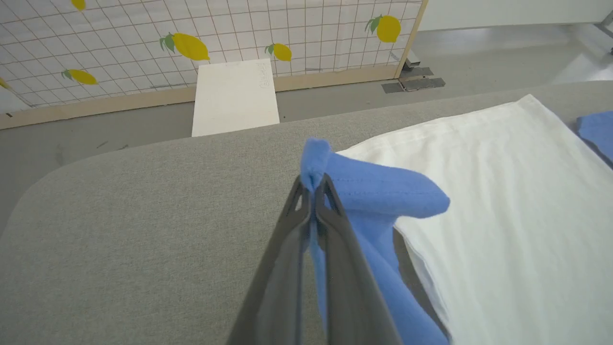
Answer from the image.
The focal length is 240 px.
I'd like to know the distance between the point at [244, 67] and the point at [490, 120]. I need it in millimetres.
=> 647 mm
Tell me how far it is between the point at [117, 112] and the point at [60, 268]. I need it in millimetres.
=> 781 mm
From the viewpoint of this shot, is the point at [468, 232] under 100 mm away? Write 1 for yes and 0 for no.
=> 0
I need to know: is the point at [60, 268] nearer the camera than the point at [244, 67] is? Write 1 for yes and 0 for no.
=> 1
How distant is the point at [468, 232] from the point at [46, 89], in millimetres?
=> 1119 mm
